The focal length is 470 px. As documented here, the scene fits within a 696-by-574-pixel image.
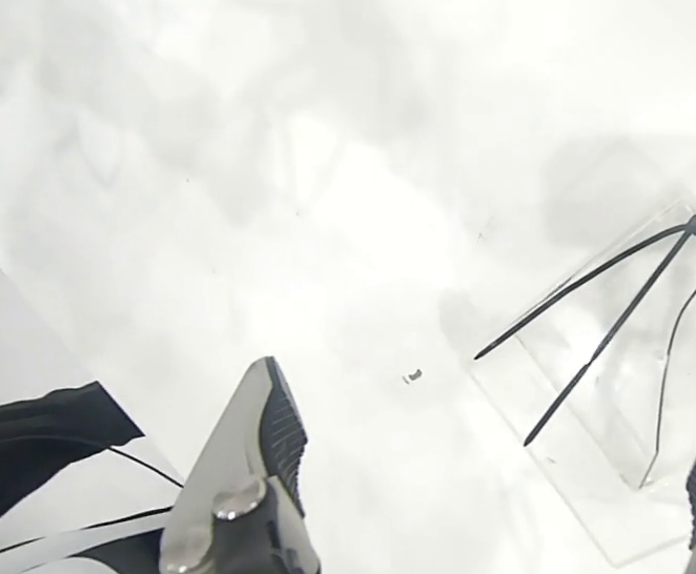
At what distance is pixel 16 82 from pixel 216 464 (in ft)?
1.225

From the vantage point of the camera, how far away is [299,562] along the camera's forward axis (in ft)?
0.249

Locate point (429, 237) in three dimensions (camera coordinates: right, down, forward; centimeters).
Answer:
(3.7, -2.1, 20.8)

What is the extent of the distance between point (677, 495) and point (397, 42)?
0.217 metres

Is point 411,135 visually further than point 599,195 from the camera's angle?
Yes

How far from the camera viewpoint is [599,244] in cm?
15.9

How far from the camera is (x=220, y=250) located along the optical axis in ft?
0.986

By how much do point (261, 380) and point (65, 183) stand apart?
0.316 m

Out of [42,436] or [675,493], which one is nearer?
[675,493]

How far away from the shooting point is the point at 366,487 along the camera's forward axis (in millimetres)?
256

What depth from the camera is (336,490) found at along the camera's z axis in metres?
0.271

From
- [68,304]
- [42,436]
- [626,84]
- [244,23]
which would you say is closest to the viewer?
[626,84]

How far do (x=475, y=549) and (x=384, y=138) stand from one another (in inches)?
7.89

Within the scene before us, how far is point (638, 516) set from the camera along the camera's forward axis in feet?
0.525

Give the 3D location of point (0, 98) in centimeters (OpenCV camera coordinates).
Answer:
(-20.9, -11.9, 41.0)

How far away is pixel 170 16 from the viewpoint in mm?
288

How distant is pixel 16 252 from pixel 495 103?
1.287 ft

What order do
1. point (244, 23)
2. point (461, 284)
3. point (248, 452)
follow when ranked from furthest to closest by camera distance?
point (244, 23) → point (461, 284) → point (248, 452)

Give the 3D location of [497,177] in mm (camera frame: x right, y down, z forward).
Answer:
(60, -44, 183)

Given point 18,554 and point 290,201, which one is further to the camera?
point 18,554

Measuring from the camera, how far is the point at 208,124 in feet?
0.939

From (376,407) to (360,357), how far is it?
1.05 inches

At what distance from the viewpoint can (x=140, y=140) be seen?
32.5 centimetres
